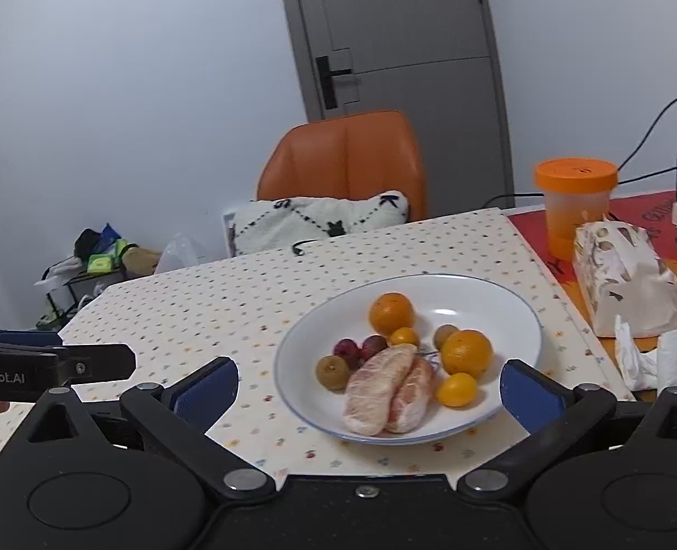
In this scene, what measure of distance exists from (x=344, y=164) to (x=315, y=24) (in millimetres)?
909

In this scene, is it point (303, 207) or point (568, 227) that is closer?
point (568, 227)

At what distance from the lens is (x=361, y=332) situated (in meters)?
0.38

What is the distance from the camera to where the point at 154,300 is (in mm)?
594

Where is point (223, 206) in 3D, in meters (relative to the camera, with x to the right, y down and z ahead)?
(-0.549, -0.320, 1.896)

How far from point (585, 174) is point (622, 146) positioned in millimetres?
708

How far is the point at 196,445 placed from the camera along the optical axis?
2.64 inches

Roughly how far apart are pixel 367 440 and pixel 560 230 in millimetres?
342

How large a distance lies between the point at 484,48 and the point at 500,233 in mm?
1449

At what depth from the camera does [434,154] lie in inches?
69.73

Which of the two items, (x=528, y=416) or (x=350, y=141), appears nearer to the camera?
(x=528, y=416)

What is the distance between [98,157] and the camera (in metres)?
1.79

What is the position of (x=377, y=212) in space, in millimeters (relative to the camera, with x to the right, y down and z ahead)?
(89, -142, 929)

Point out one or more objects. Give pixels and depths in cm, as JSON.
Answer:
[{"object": "orange-lidded cup", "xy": [575, 201], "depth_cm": 39.1}, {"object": "white plate", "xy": [493, 301], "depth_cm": 33.8}, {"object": "tissue pack", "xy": [625, 284], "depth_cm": 27.4}]

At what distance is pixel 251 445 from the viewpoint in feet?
0.96

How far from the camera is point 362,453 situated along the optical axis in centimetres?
26.5

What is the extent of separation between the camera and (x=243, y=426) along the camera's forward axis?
1.024 feet

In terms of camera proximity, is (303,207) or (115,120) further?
(115,120)
